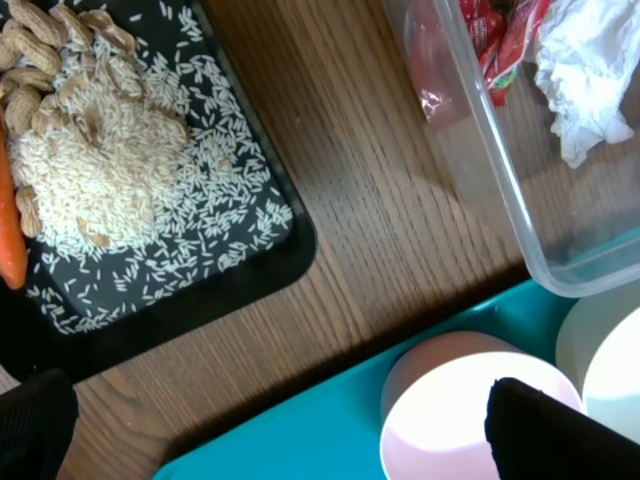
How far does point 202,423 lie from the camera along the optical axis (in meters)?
0.297

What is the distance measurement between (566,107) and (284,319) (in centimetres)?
19.9

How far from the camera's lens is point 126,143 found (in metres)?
0.217

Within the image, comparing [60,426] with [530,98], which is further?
[530,98]

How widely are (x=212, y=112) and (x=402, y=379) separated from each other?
18.7 cm

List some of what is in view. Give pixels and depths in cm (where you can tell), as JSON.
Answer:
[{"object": "tub", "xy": [495, 174]}, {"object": "black tray", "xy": [270, 254], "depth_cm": 25.7}, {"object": "wrapper", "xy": [495, 39], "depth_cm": 21.6}]

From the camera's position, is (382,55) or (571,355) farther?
(571,355)

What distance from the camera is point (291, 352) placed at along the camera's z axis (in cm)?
28.7

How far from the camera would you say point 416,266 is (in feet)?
0.908

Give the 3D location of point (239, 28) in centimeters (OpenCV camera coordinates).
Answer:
(-4.2, -11.0, 22.1)

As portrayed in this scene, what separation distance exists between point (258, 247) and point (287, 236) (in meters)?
0.019

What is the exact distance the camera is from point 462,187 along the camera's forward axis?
26.3 cm

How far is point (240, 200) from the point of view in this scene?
246mm

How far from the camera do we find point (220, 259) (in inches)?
10.07

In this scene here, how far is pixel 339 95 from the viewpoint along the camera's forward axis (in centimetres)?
23.8

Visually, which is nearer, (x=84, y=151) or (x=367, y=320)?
(x=84, y=151)

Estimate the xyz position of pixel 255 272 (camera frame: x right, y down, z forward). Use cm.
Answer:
(-3.9, 1.9, 25.5)

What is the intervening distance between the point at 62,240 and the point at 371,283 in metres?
0.187
